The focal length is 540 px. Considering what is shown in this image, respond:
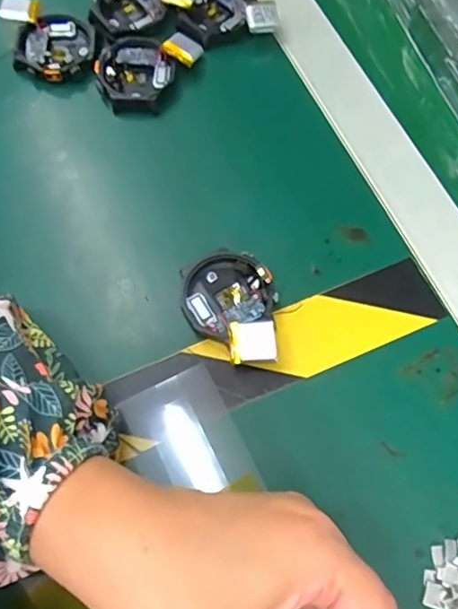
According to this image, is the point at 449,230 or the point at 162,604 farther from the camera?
the point at 449,230

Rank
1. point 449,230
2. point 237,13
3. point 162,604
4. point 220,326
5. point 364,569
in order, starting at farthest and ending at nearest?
point 237,13, point 449,230, point 220,326, point 364,569, point 162,604

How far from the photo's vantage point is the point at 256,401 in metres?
0.275

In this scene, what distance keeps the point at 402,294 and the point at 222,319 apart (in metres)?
0.103

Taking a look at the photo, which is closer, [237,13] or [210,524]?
[210,524]

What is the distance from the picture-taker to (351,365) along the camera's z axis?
11.10 inches

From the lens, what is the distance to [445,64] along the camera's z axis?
35.8 cm

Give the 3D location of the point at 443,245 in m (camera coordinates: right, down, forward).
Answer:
(0.123, -0.034, 0.308)

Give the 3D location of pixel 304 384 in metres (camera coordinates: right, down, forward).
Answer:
(0.039, 0.041, 0.278)

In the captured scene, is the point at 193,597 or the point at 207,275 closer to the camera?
the point at 193,597

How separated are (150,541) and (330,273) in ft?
0.591

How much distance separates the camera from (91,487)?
187 millimetres

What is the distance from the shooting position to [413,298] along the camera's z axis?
0.977 feet

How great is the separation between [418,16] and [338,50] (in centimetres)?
6.7

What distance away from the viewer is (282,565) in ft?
0.570

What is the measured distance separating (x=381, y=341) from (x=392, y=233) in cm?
6.7

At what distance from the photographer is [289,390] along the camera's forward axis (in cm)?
27.7

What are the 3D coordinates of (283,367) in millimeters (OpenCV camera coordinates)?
(28, 33, 279)

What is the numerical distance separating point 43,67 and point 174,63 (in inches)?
3.30

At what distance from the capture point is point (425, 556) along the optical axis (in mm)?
246

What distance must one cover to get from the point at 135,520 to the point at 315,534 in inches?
2.39

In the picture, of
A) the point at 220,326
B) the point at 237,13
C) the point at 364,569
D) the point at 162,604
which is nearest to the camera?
the point at 162,604

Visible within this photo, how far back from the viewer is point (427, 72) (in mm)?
379
